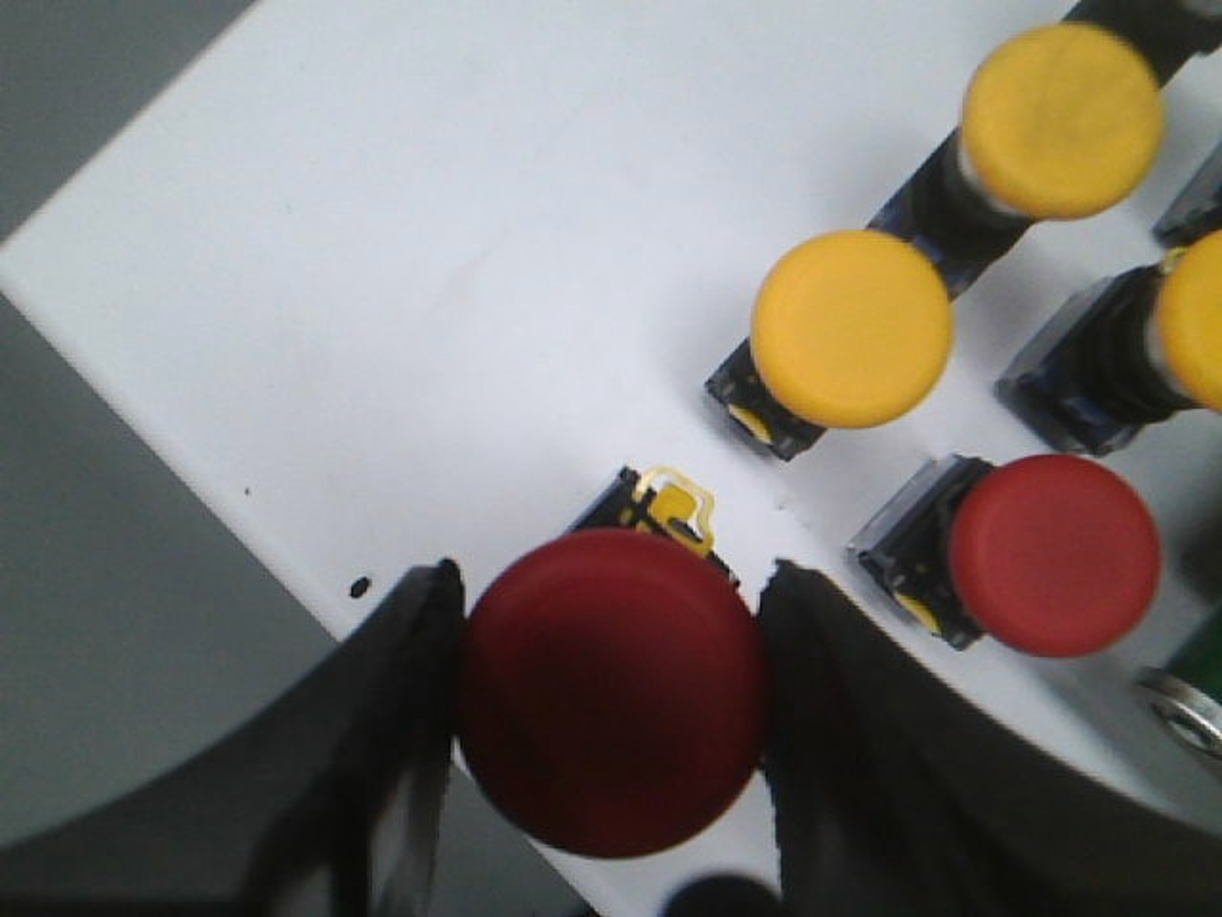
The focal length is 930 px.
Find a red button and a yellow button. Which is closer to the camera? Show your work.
Red button: at (613, 692), depth ≈ 11.3 cm
Yellow button: at (850, 325), depth ≈ 18.0 cm
Compare the depths: 11.3 < 18.0
Closer: red button
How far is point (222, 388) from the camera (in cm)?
25.5
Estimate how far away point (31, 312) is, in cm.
25.7
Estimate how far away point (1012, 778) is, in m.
0.073
